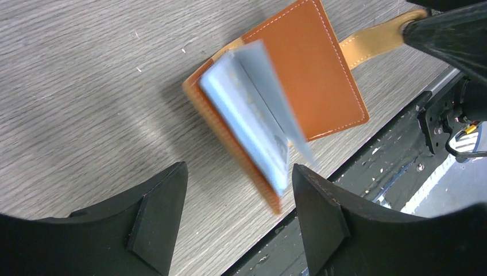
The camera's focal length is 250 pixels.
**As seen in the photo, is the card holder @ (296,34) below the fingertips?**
No.

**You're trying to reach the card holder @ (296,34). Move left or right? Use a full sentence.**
With the gripper as reference, the card holder @ (296,34) sits to the right.

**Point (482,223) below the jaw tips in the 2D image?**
Yes.

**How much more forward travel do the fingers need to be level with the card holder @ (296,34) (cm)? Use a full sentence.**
Measured along the approach axis, the fingertips are short of the card holder @ (296,34) by 8.3 cm.

